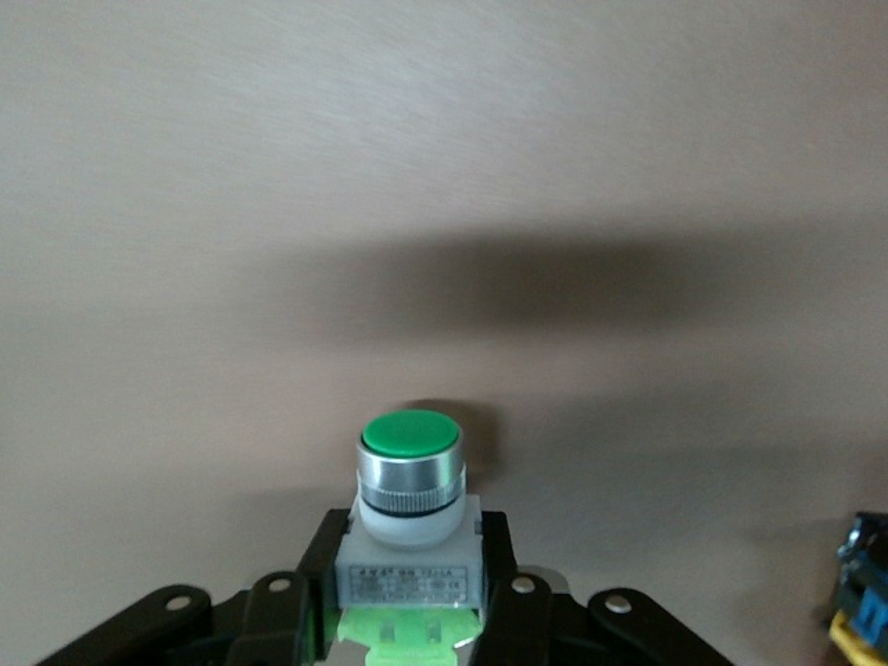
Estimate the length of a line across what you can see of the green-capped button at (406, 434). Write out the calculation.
Physical size ~ 2.4 cm
Edge pixels: (362, 434), (458, 434)
Size in the image = 458 - 362 = 96 px
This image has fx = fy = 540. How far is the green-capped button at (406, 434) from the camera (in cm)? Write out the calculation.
Depth = focal length * physical size / size in the image = 540 * 2.4 / 96 = 13.5 cm
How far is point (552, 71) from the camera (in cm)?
13.4
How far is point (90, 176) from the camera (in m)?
0.149
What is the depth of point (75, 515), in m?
0.185
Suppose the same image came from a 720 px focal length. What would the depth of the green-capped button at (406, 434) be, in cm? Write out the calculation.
Depth = focal length * physical size / size in the image = 720 * 2.4 / 96 = 18.0 cm
